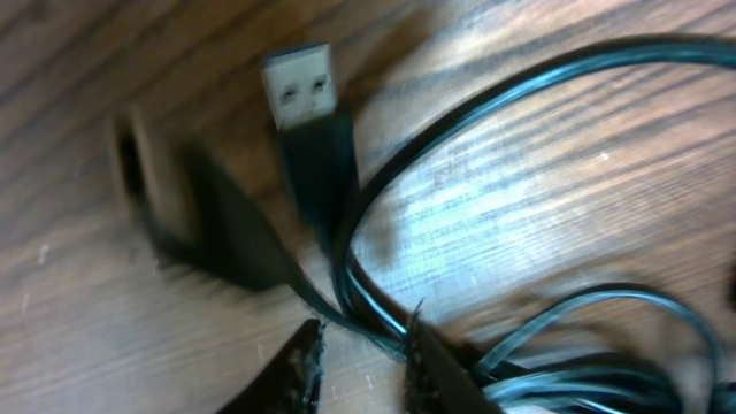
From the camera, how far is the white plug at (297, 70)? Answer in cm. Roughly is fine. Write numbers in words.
eight centimetres
